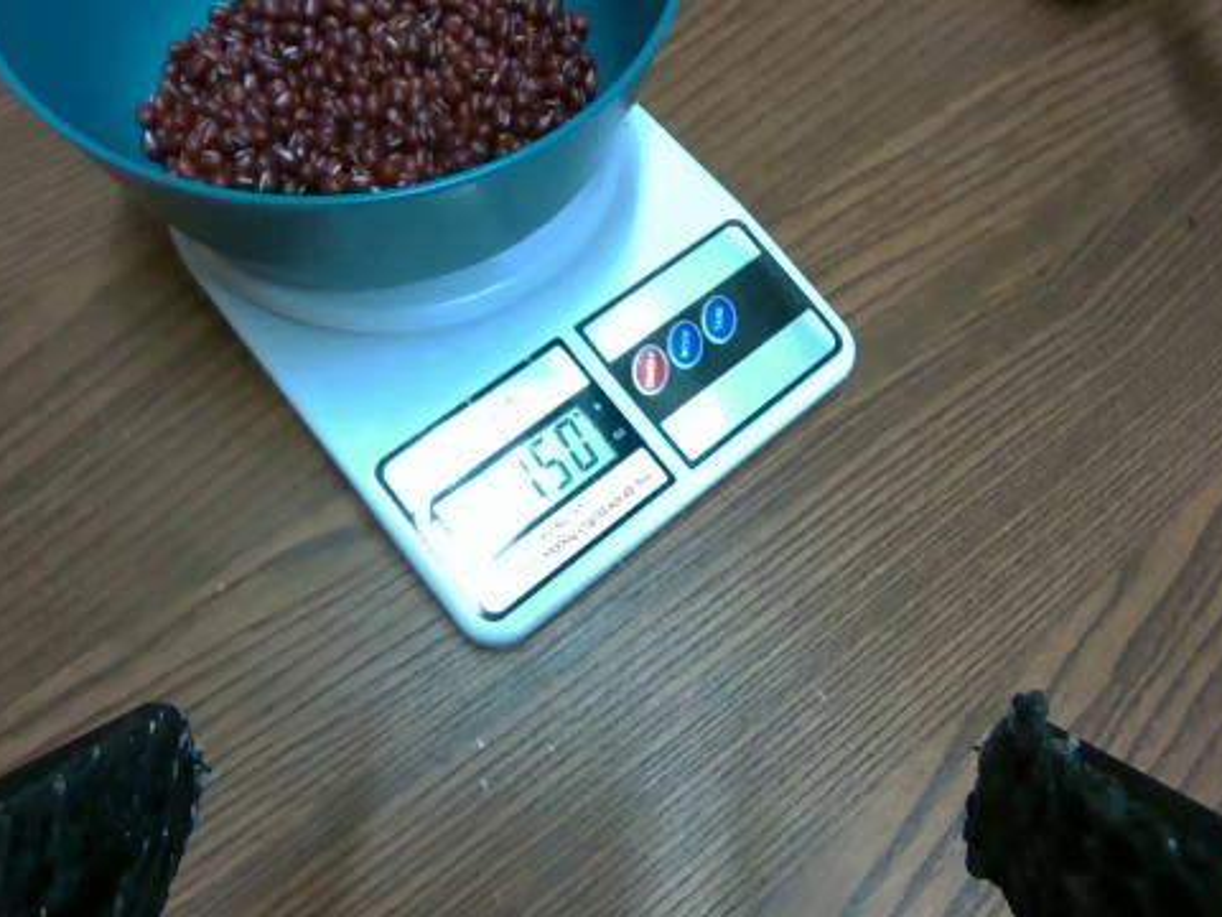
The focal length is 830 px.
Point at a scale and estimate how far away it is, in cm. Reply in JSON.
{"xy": [538, 393], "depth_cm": 24.3}
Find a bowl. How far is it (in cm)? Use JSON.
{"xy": [75, 49], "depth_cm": 20.8}
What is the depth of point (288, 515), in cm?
24.5
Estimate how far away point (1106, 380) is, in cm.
28.1
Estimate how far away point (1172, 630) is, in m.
0.25
